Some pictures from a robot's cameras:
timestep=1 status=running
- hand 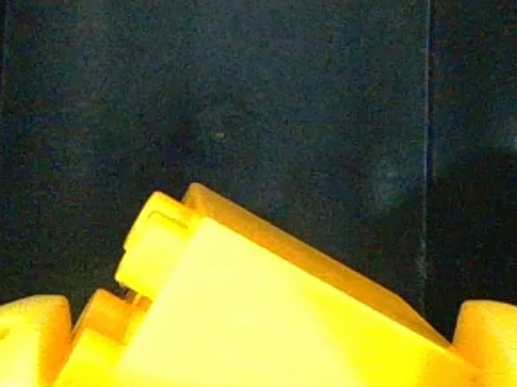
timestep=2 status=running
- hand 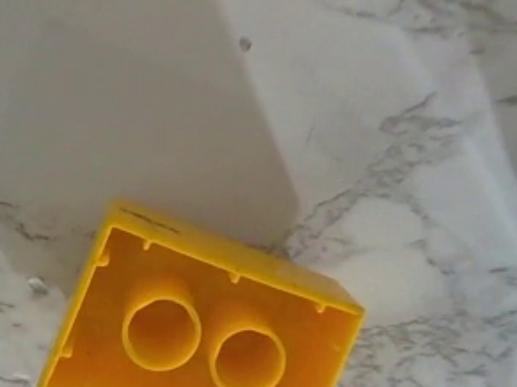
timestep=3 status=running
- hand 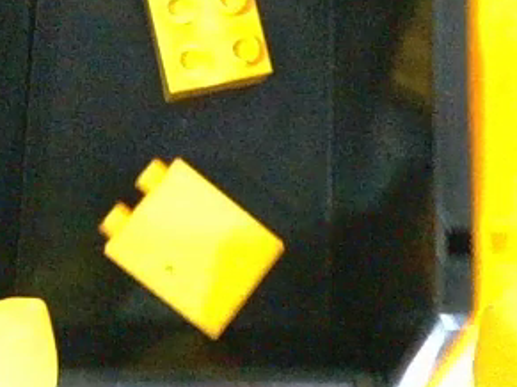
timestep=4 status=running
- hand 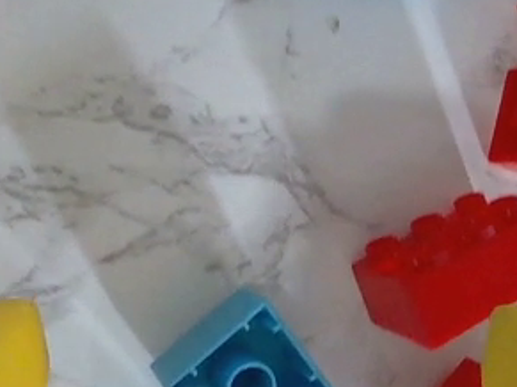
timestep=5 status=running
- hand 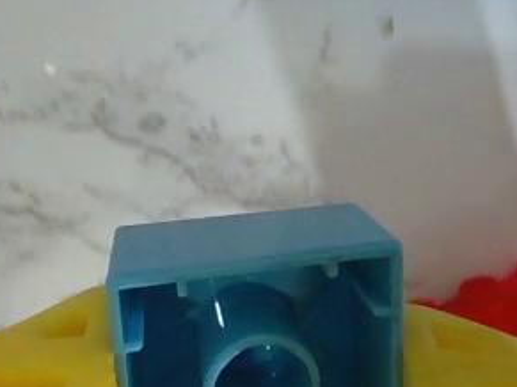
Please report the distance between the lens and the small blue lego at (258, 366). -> About 8.2 cm.
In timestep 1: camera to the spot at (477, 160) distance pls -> 14.1 cm, roughly.
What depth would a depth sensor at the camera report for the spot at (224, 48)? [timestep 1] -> The camera is 15.8 cm from the spot at (224, 48).
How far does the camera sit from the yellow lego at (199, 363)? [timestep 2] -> I'd estimate 13.1 cm.
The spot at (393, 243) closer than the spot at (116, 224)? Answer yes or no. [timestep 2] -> no
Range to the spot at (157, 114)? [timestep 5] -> 14.6 cm, roughly.
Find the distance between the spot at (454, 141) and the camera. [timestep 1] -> Approximately 15.2 cm.
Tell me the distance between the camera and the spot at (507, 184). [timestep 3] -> About 16.3 cm.
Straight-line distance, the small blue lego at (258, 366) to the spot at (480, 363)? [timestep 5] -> Straight line: 2.4 cm.
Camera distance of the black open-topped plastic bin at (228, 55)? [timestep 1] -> I'd estimate 15.8 cm.
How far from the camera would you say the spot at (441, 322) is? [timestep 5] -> That's 8.5 cm.
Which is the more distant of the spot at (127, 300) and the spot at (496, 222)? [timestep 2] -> The spot at (496, 222) is deeper.
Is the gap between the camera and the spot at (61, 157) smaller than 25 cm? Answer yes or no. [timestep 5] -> yes
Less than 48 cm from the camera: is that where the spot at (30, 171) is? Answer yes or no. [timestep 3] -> yes
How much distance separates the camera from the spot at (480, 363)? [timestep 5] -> I'd say 7.6 cm.
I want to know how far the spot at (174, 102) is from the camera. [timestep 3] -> 22.5 cm, roughly.
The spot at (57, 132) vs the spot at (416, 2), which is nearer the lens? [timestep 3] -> Going with the spot at (416, 2).
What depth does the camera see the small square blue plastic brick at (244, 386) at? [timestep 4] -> Estimated at 17.5 cm.
